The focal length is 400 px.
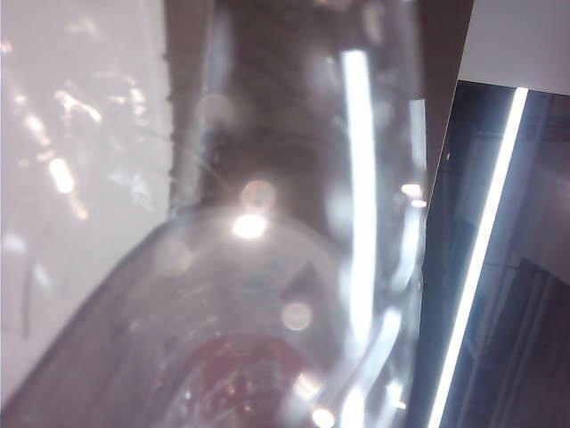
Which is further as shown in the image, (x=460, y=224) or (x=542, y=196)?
(x=460, y=224)

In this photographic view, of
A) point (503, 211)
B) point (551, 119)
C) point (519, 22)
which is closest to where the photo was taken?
point (519, 22)

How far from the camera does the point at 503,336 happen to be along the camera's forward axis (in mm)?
2678

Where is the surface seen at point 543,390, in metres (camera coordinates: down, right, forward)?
(1.062, 1.520, 2.428)

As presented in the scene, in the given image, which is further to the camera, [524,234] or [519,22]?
[524,234]

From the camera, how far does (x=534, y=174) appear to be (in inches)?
93.40

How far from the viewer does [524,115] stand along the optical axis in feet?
7.685

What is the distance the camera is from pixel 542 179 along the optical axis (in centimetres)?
235.1

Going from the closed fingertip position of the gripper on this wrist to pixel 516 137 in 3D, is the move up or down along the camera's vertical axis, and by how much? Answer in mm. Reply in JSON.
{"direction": "up", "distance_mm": 467}

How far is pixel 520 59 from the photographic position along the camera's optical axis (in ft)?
2.677

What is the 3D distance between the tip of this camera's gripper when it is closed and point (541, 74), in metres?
0.950

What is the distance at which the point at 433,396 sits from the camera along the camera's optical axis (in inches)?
117.54

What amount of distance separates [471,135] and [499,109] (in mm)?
243

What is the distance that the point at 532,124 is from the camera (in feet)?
7.636

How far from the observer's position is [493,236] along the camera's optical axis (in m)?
2.565

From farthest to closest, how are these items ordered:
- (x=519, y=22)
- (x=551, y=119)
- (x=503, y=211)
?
(x=503, y=211)
(x=551, y=119)
(x=519, y=22)

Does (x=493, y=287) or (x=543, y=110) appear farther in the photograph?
(x=493, y=287)

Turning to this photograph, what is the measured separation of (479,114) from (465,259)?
0.924m

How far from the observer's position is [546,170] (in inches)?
91.65

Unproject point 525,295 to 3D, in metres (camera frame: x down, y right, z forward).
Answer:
(0.518, 1.469, 2.547)

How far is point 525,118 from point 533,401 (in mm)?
1724

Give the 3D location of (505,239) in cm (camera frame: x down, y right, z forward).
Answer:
(16.6, 134.0, 253.5)

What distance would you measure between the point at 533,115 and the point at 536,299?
109.3 centimetres

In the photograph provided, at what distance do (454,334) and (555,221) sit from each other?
97.5 centimetres

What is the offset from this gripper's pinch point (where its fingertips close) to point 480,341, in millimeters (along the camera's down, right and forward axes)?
(826, 1282, 2628)

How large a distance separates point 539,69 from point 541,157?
1780mm
